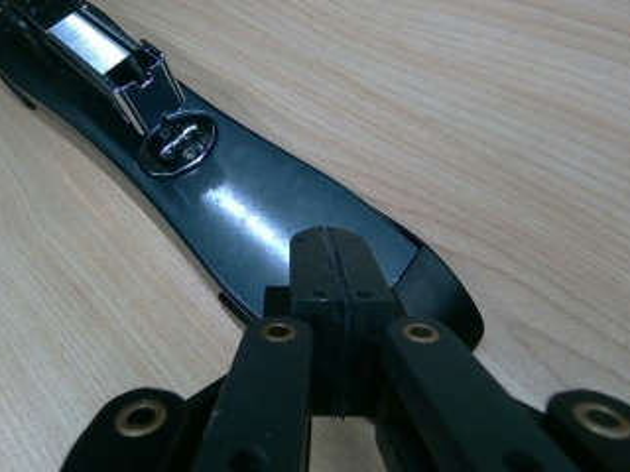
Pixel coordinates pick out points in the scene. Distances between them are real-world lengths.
Question: how far away is point (16, 122) from point (288, 34)
Answer: 12.4 centimeters

Question: Of point (558, 441) and point (432, 67), which has the smaller depth?
Answer: point (558, 441)

Question: please estimate depth for point (272, 258)
Answer: 12.0 centimeters

Question: Which one is closer to the lens, point (16, 122) or point (121, 244), in this image?
Answer: point (121, 244)

Question: What's the z-distance of point (288, 34) from the camera?
Answer: 18.5 centimeters

Question: What is the distance between the camera and point (617, 345)?
Answer: 11.6 centimeters

